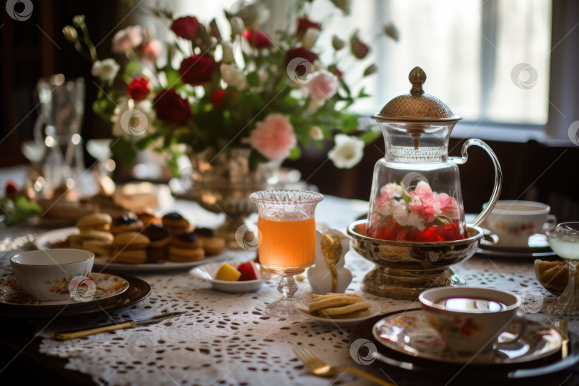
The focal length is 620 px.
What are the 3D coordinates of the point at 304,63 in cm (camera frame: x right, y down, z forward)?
(4, -31, 151)

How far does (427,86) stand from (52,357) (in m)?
3.40

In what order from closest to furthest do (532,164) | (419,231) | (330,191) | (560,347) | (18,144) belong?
(560,347)
(419,231)
(532,164)
(330,191)
(18,144)

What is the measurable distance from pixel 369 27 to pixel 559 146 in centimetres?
245

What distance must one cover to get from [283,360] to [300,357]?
0.02 metres

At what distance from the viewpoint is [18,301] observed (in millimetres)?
1068

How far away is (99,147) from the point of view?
7.69 feet

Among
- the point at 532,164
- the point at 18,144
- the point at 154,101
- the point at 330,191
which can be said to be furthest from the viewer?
the point at 18,144

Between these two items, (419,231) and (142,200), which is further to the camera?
(142,200)

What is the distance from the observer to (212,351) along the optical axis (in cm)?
91

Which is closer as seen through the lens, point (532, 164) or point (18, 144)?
point (532, 164)

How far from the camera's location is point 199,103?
5.11 ft

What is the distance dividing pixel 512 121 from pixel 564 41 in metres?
0.75

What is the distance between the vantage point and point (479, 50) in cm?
362

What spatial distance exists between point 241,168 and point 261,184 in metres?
0.07

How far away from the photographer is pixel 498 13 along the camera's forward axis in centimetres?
342

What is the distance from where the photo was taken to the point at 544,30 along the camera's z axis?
3.30m

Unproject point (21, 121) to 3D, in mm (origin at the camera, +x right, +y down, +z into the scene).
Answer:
(-2075, -557, 4828)

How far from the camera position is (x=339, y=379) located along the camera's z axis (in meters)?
0.82

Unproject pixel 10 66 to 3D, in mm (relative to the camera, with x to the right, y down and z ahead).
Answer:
(-2157, -975, 4812)

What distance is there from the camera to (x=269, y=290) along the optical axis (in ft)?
4.04

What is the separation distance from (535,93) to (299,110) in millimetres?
2255

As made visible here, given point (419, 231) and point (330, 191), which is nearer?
point (419, 231)
